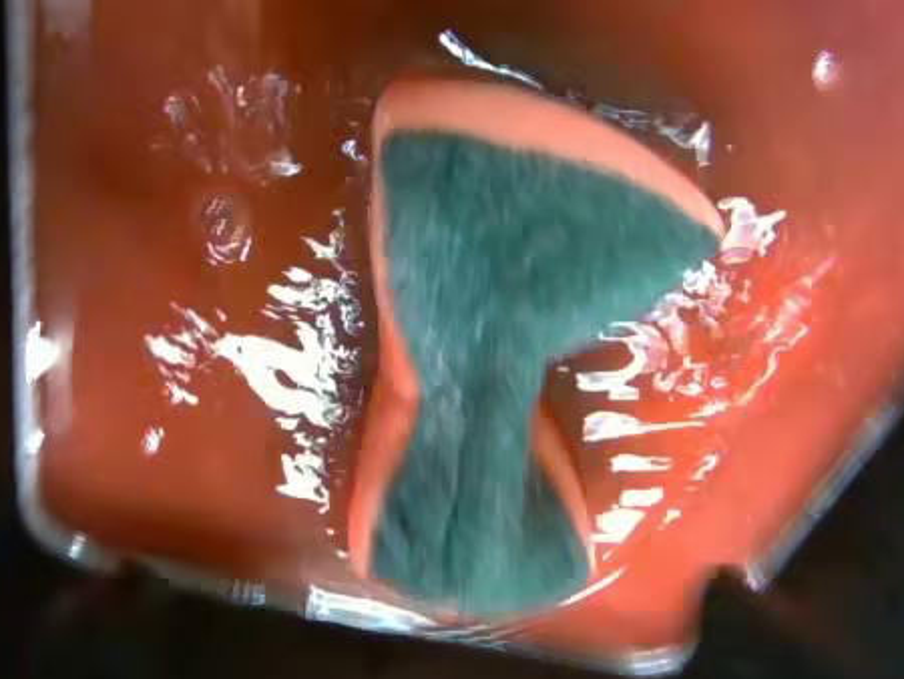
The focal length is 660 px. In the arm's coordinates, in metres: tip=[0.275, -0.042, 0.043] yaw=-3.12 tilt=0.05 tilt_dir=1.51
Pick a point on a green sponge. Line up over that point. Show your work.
Green sponge: pixel (517, 382)
Going straight down, the gripper lands at: (424, 485)
Error right in the picture ~ 0.015 m
Error up in the picture ~ 0.022 m
Picture right, in the arm's axes = (cos(yaw), sin(yaw)) = (cos(-3.12), sin(-3.12)) = (-1.000, -0.022)
Picture up, in the arm's axes = (-sin(yaw), cos(yaw)) = (0.022, -1.000)
Move = error right * picture right + error up * picture up = 0.015 * (-1.000, -0.022) + 0.022 * (0.022, -1.000) = (-0.015, -0.022) m
New position = tip + move = (0.275, -0.042) + (-0.015, -0.022) = (0.260, -0.064) m
Distance to move = sqrt((-0.015)**2 + (-0.022)**2) = 0.027 m
Lined up to begin with (within 0.02 m)? 0.027 >= 0.02, so no
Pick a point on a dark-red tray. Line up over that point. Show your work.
Dark-red tray: pixel (165, 240)
Going straight down, the gripper lands at: (424, 485)
Error right in the picture ~ -0.048 m
Error up in the picture ~ 0.037 m
Picture right, in the arm's axes = (cos(yaw), sin(yaw)) = (cos(-3.12), sin(-3.12)) = (-1.000, -0.022)
Picture up, in the arm's axes = (-sin(yaw), cos(yaw)) = (0.022, -1.000)
Move = error right * picture right + error up * picture up = -0.048 * (-1.000, -0.022) + 0.037 * (0.022, -1.000) = (0.049, -0.036) m
New position = tip + move = (0.275, -0.042) + (0.049, -0.036) = (0.324, -0.078) m
Distance to move = sqrt(0.049**2 + (-0.036)**2) = 0.061 m
Lined up to begin with (within 0.02 m)? 0.061 >= 0.02, so no
